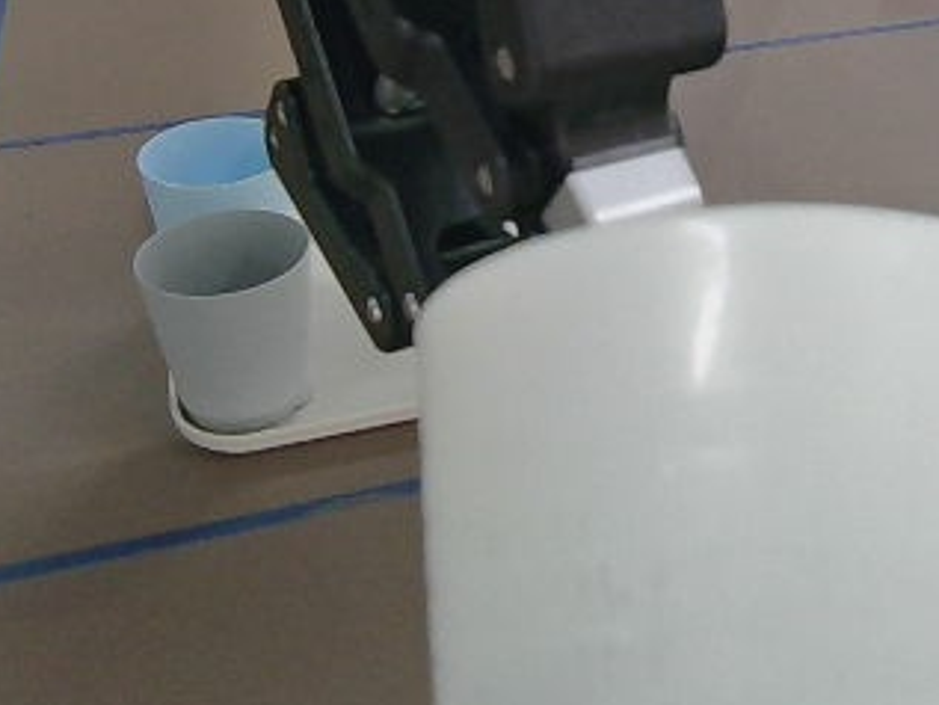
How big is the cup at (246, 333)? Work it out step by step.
Actual span ≈ 10.2 cm
Opposite edges: (207, 215), (277, 423)
Span in the image = √((277 − 207)² + (423 − 215)²) = 219 px
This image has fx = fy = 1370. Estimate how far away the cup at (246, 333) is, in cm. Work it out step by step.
Depth = focal length × actual span ÷ span in the image = 1370 × 10.2 ÷ 219 = 63.8 cm
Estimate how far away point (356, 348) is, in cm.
69.4
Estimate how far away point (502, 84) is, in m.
0.188
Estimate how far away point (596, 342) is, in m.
0.148
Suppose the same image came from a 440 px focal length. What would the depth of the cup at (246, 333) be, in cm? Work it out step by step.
Depth = focal length × actual span ÷ span in the image = 440 × 10.2 ÷ 219 = 20.5 cm
